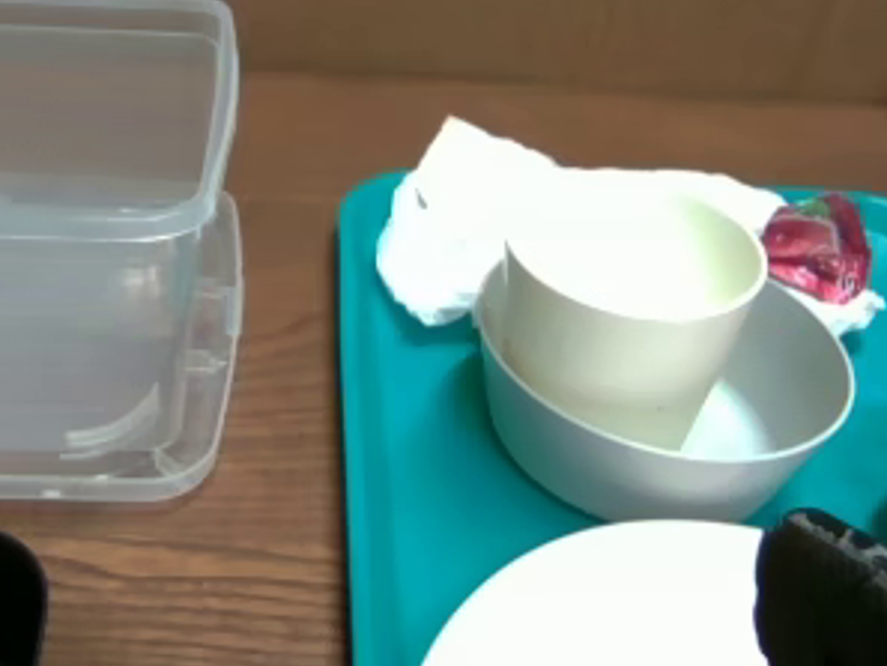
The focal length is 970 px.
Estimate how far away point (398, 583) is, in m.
0.286
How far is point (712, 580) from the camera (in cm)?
27.1
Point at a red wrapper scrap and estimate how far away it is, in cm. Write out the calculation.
Position in the image: (813, 237)
Edges: (803, 204), (833, 301)
Span in pixels = √((833 − 803)² + (301 − 204)²) = 102 px
Actual span ≈ 4.2 cm
Depth = focal length × actual span / span in pixels = 970 × 4.2 / 102 = 39.9 cm
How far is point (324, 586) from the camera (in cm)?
28.8
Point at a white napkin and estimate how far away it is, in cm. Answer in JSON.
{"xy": [473, 177], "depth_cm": 44.8}
